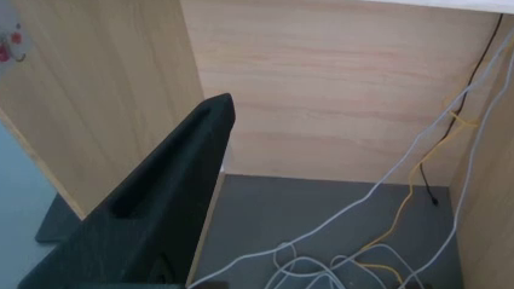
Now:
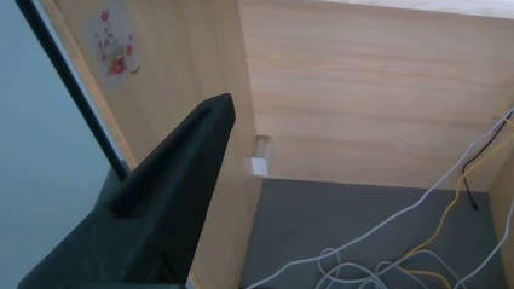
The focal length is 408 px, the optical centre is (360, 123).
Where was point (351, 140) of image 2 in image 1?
[306, 135]
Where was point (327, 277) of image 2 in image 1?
[281, 271]
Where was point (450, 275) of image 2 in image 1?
[405, 268]
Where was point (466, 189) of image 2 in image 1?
[424, 184]
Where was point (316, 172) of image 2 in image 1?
[275, 167]
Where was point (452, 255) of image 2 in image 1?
[409, 249]
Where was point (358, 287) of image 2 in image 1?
[312, 280]
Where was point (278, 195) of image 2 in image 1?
[238, 190]
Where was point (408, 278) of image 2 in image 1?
[362, 272]
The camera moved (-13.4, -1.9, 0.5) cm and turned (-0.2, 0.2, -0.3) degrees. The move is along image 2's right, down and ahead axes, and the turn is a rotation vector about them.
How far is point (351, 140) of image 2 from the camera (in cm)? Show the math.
Same point in image 1: (306, 135)
Lens distortion: small
Corrected for the turn = (306, 135) rotated by (0.2, -0.2, 0.3) degrees = (304, 133)
Shift in x = 304 - 351 = -47 px
Pixels from centre = 304 - 360 = -56 px
Depth = (focal length · move right - pixels from centre · move ahead) / shift = (408 · (-13.4) - (-56) · 0.5) / (-47) = (-5467.2 - (-28)) / (-47) = -5439.2 / (-47) = 115.7 cm
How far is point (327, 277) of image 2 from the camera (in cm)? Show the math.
Same point in image 1: (281, 271)
Lens distortion: small
Corrected for the turn = (281, 271) rotated by (0.2, -0.2, 0.3) degrees = (279, 269)
Shift in x = 279 - 327 = -48 px
Pixels from centre = 279 - 360 = -81 px
Depth = (focal length · move right - pixels from centre · move ahead) / shift = (408 · (-13.4) - (-81) · 0.5) / (-48) = (-5467.2 - (-40.5)) / (-48) = -5426.7 / (-48) = 113.1 cm
